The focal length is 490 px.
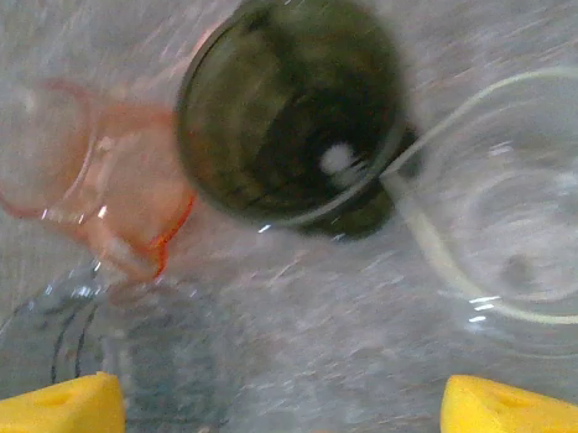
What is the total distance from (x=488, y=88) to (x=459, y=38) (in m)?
0.034

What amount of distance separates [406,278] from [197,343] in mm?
130

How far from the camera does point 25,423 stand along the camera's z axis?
2.74 inches

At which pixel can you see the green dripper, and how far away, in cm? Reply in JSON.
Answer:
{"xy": [290, 109], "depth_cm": 24.9}

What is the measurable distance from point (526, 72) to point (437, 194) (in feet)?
0.249

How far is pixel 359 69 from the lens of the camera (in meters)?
0.209

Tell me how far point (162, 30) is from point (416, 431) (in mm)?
307

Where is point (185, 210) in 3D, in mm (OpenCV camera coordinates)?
(-66, -4, 309)

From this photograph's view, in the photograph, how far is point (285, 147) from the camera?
0.259 metres

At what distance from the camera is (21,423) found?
70mm

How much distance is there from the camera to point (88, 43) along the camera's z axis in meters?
0.379

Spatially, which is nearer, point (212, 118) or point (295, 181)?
point (212, 118)

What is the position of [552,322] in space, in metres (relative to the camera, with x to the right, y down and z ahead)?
(0.120, 0.048, 0.220)

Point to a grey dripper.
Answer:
(115,356)

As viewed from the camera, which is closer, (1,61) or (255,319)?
(255,319)

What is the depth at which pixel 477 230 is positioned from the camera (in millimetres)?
239

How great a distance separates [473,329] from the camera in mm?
233

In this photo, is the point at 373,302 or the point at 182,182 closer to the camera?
the point at 373,302

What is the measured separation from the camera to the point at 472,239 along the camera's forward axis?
0.785 feet
